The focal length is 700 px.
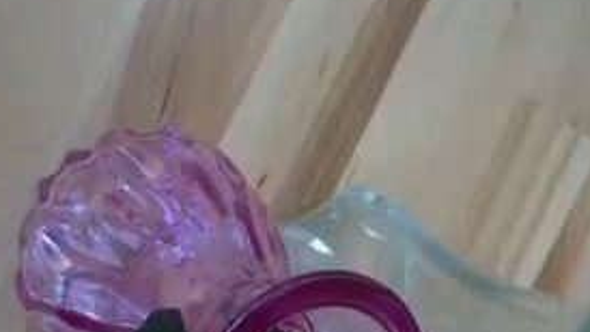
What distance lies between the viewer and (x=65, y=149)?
21.9 cm

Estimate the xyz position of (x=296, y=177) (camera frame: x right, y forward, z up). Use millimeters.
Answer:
(-1, 247, -4)

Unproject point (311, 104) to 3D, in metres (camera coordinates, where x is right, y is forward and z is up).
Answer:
(0.004, 0.249, 0.021)

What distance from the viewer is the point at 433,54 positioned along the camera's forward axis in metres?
0.27

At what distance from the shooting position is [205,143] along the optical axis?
0.772ft

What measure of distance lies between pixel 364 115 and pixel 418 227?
0.148ft

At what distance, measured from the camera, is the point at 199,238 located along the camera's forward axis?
0.409 ft

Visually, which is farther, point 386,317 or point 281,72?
point 281,72

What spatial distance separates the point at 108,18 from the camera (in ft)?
0.73

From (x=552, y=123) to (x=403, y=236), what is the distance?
0.236 ft

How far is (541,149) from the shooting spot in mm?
283

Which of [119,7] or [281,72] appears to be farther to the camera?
[281,72]

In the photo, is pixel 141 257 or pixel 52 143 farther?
pixel 52 143

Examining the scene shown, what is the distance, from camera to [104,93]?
0.732 feet

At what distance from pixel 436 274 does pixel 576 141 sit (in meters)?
0.07

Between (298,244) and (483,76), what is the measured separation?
0.09 metres

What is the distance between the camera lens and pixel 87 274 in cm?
13.0

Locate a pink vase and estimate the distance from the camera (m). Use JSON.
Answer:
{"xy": [151, 251], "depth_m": 0.126}
